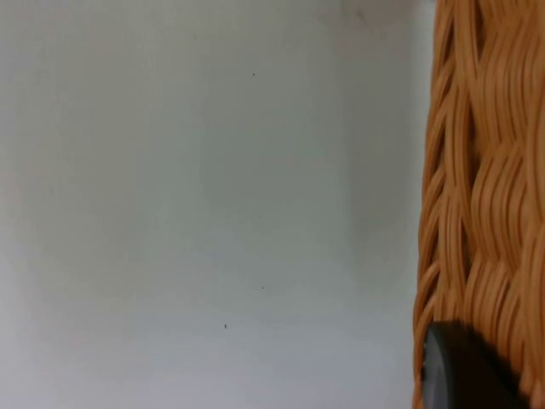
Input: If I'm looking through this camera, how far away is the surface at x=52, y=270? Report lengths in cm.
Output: 24.5 cm
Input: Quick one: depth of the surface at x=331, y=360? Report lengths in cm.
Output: 31.2 cm
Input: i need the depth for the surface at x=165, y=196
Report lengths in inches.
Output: 10.3 in
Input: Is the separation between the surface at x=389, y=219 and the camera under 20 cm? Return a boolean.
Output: false
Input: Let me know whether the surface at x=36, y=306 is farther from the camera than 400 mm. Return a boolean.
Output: false
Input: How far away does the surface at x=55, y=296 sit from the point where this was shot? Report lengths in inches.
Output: 9.7 in
